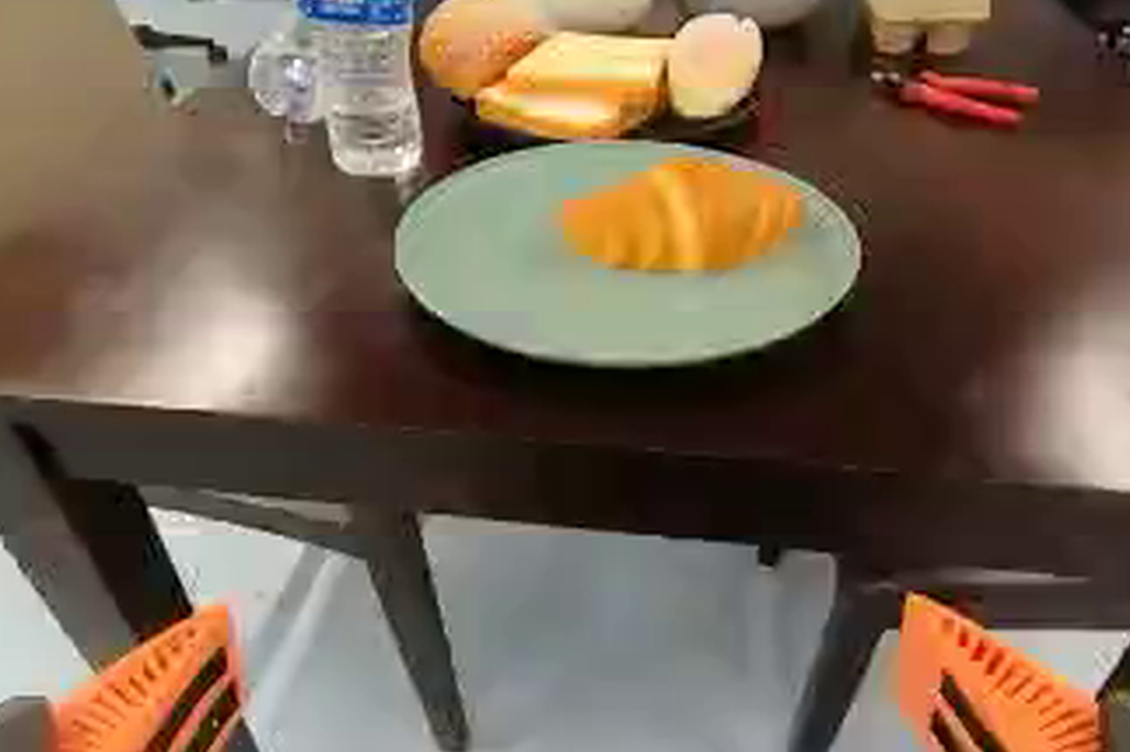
Question: What's the overall length of the croissant seen at <680, 218>? [centimeters] Use a full sentence.
Answer: The object referred to as the croissant seen at <680, 218> is roughly 14 centimetres long.

Question: Planning a pinch grasp on the croissant seen at <680, 218>: how wide is it? [centimeters] Use a full sentence.
Answer: To fit around the croissant seen at <680, 218>, the fingers should spread 6 centimetres.

Question: what depth is the green plate seen at <502, 274> at
[centimeters] Use a full sentence.
Answer: The depth of the green plate seen at <502, 274> is 45 centimetres.

Question: How far off is the worktop seen at <1096, 281> from whoever took this picture? [centimeters] Use a full sentence.
Answer: The depth of the worktop seen at <1096, 281> is 45 centimetres.

Question: Say how far the croissant seen at <680, 218> is from the green plate seen at <502, 274>. [centimeters] Use a full sentence.
Answer: In the real scene, the croissant seen at <680, 218> and the green plate seen at <502, 274> are separated by 10 centimetres, point to point.

